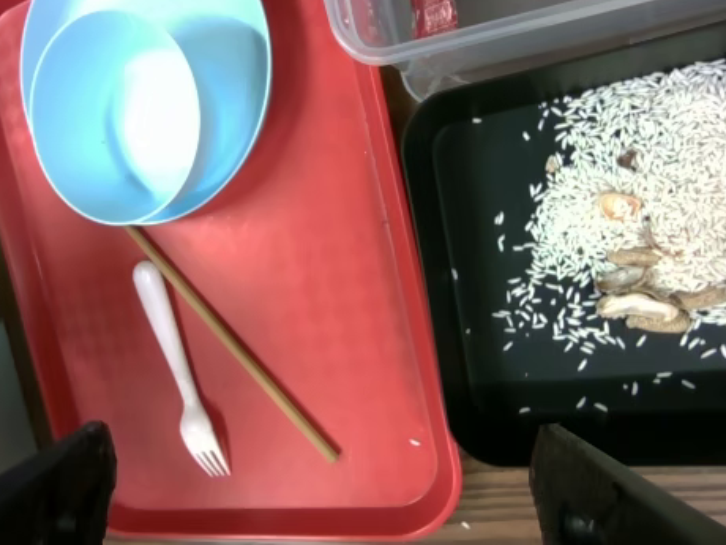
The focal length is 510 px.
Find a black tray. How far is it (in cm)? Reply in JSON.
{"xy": [717, 424], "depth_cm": 24.8}
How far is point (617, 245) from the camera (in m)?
0.25
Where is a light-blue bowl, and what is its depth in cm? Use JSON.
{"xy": [114, 103], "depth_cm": 34.0}
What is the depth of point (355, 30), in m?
0.19
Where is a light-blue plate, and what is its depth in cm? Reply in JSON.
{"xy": [205, 8], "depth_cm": 30.5}
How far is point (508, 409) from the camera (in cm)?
28.7
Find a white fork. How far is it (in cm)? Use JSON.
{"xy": [194, 425], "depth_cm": 34.9}
